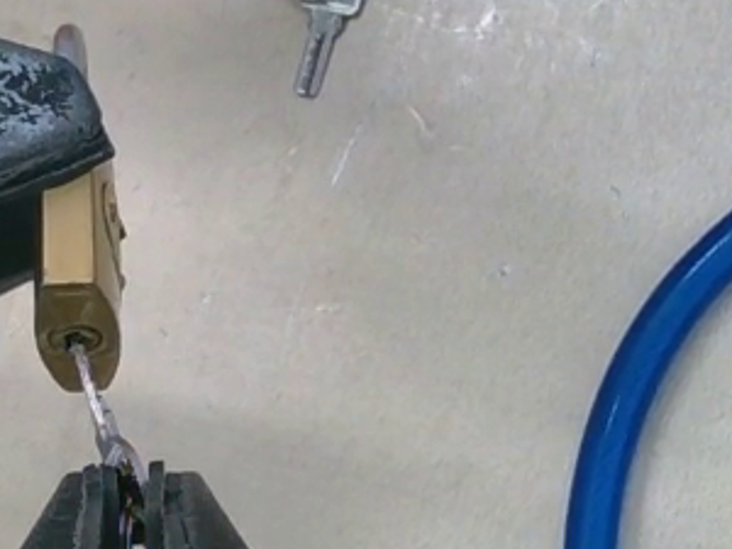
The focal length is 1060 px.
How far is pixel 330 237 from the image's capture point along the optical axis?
310mm

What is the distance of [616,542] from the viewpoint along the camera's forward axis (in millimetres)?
260

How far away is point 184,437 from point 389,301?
0.258 ft

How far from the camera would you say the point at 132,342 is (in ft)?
1.099

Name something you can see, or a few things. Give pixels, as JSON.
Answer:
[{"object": "key", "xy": [96, 413]}]

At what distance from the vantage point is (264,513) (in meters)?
0.308

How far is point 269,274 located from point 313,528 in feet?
0.245

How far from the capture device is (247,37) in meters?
0.330

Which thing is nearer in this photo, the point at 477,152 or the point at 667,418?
the point at 667,418

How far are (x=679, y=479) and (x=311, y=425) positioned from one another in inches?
3.81

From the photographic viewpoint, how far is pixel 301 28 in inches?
12.69

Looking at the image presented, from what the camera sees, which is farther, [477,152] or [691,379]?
[477,152]

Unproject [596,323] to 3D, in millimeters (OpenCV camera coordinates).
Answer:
(54, 12, 275)

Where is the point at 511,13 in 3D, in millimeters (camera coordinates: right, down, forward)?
(37, -69, 295)

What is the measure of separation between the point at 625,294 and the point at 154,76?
0.165 metres

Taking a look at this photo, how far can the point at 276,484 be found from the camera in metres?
0.307

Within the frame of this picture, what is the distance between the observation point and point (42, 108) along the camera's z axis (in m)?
0.141
